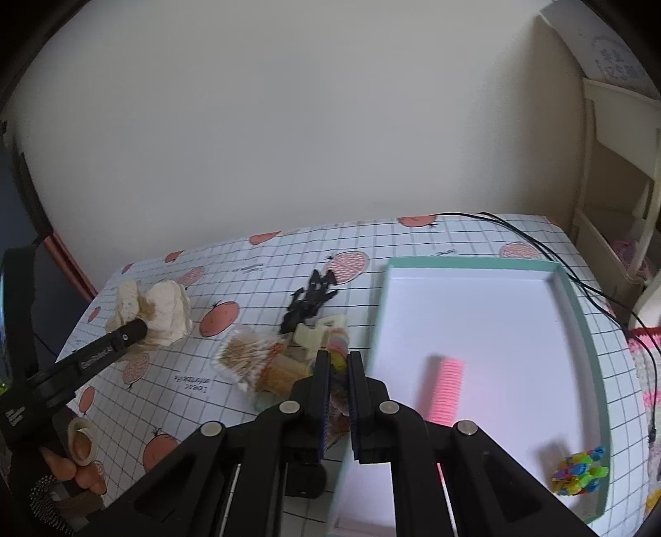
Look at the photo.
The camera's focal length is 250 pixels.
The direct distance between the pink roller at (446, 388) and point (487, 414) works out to 2 inches.
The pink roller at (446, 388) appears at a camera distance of 7 inches.
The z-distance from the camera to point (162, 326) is 8 inches.
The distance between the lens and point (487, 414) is 7 inches.
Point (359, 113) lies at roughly 13 inches from the camera.
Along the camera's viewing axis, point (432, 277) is 12 inches out.
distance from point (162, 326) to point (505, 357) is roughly 13 inches
